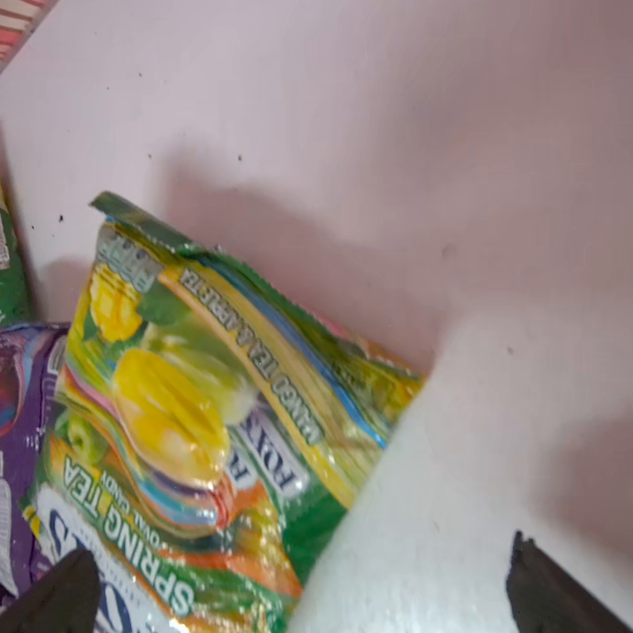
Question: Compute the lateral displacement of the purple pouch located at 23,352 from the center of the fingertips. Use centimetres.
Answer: Estimate: 13.6 centimetres left.

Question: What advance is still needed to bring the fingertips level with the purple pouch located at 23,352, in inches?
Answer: Approximately 4.8 inches.

